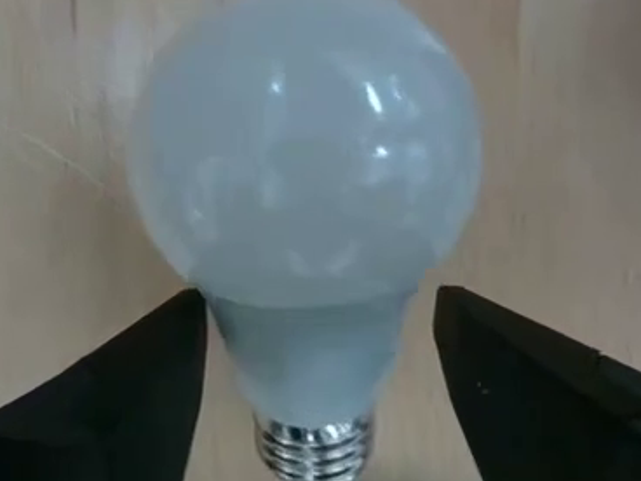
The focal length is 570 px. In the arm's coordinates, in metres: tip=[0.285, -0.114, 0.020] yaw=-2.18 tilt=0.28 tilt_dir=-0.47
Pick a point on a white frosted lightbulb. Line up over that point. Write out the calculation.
White frosted lightbulb: at (303, 183)
Where the gripper would land: (336, 314)
Gap right in the image ≈ -0.006 m
Gap up in the image ≈ 0.025 m
Image right, in the arm's axes = (cos(yaw), sin(yaw)) = (cos(-2.18), sin(-2.18)) = (-0.572, -0.820)
Image up, in the arm's axes = (-sin(yaw), cos(yaw)) = (0.820, -0.572)
Move = gap right × image right + gap up × image up = -0.006 × (-0.572, -0.820) + 0.025 × (0.820, -0.572) = (0.024, -0.009) m
New position = tip + move = (0.285, -0.114) + (0.024, -0.009) = (0.309, -0.123) m
Length of the move = √(0.024² + (-0.009)²) = 0.026 m
Lined up before moving (within 0.02 m)? 0.026 ≥ 0.02, so no
